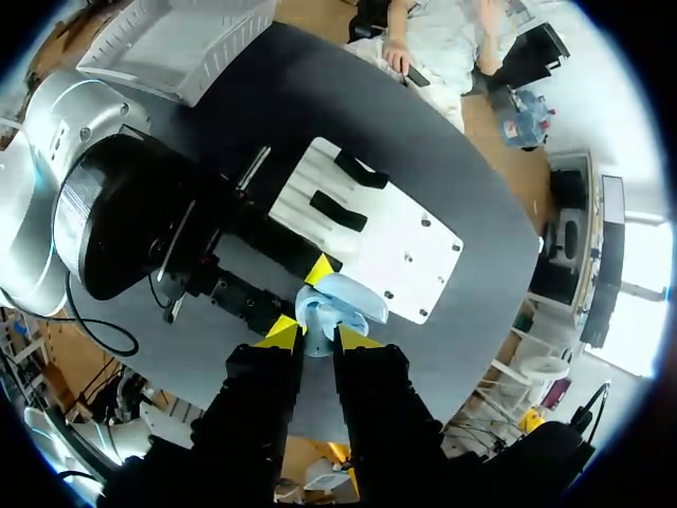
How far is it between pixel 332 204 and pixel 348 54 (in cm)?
27.1

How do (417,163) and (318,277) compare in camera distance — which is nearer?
(318,277)

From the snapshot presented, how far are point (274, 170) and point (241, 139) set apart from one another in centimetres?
6.5

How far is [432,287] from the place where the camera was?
1.092 feet

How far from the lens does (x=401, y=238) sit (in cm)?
31.0

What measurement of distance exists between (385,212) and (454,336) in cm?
29.7

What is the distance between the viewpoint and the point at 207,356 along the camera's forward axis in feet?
0.898

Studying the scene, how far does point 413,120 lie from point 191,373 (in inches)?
21.39

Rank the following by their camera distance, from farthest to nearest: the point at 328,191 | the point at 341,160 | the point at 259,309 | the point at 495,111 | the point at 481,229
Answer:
the point at 495,111
the point at 481,229
the point at 328,191
the point at 341,160
the point at 259,309

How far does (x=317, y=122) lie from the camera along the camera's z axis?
27.3 centimetres

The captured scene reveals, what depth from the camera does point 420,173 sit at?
1.030 feet

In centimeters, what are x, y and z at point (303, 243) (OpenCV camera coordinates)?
(-1.3, -0.2, 12.7)

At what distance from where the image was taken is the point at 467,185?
33.8cm

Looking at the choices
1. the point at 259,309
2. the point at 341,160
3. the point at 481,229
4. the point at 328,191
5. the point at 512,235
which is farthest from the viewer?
the point at 512,235

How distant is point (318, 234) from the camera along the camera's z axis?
0.932 ft

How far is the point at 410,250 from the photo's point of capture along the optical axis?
316 millimetres

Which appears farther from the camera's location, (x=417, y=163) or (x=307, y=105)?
(x=417, y=163)

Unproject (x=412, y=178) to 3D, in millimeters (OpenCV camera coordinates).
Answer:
(130, -104, 312)

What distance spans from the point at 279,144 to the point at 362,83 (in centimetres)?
17.0

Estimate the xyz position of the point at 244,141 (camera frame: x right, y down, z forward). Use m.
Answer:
(-0.106, -0.137, 0.256)

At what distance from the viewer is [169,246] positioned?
0.102 metres

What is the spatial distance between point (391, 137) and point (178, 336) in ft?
1.433

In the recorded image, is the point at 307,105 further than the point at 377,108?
No
